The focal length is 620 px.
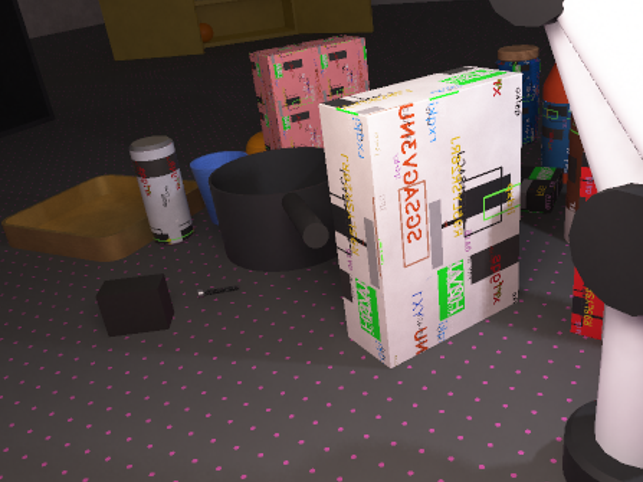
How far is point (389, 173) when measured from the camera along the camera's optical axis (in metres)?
0.461

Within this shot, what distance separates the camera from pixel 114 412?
52.8 centimetres

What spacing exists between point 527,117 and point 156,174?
1.923ft

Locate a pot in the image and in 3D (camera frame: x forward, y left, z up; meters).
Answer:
[263,216], at (0.688, 0.063, 0.027)

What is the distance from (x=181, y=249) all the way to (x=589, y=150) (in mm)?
588

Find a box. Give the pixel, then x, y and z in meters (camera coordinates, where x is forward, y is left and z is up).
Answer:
(425, 206), at (0.491, -0.083, 0.027)

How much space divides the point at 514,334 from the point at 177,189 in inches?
18.01

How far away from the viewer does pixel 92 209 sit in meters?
0.976

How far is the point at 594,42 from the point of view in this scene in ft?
0.879

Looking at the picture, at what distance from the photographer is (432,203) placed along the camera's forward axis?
49.4cm

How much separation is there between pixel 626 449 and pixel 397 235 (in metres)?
0.219

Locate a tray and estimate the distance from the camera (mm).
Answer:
(92, 216), 947 mm

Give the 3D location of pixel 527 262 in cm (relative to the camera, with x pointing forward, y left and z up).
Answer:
(66.3, -22.4, -2.3)

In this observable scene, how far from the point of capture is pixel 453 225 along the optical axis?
1.689 feet

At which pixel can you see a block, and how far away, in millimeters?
(135,305), 623 millimeters

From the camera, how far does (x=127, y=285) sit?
63.0cm

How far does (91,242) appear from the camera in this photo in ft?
2.610

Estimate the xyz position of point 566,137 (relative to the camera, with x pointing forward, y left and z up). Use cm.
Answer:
(82.0, -32.9, 13.9)
